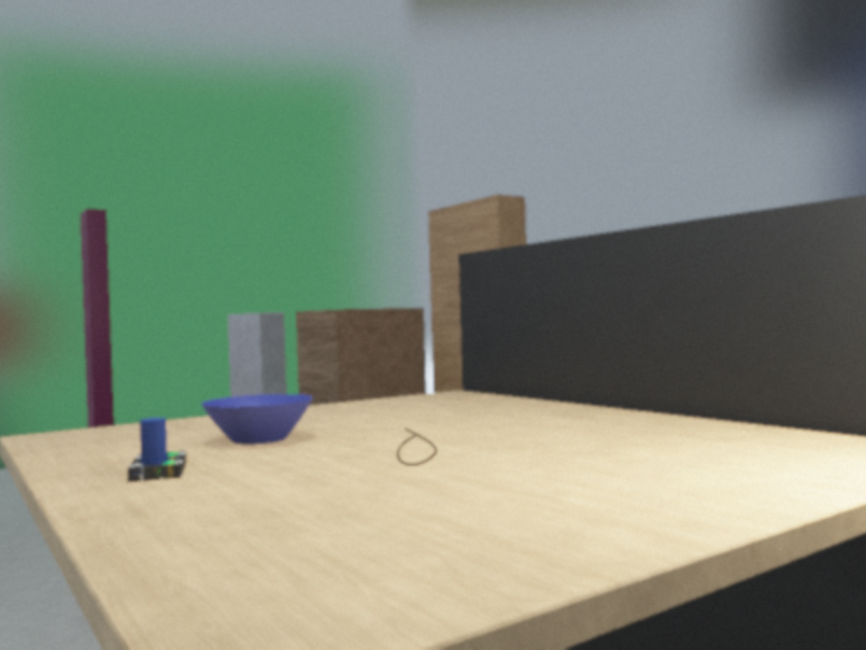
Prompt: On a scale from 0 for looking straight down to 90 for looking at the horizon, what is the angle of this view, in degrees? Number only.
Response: 89

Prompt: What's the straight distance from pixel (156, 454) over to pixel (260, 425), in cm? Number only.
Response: 21.0

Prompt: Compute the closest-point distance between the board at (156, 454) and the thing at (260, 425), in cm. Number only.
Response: 10.2

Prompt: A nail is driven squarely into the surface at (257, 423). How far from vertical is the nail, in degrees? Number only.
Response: 55

